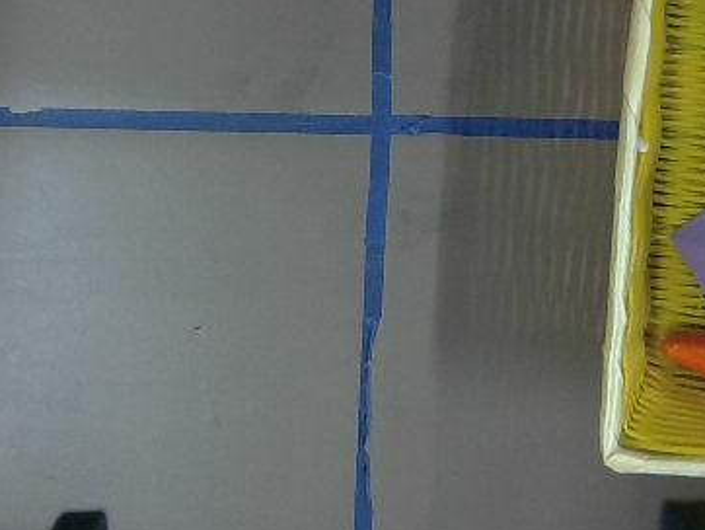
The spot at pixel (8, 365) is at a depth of 47.4 cm.
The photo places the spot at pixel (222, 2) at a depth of 44.2 cm.
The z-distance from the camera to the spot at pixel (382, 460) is 49.3 cm.
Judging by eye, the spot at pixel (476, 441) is 49.3 cm from the camera.
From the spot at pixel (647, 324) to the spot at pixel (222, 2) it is 26.8 cm.
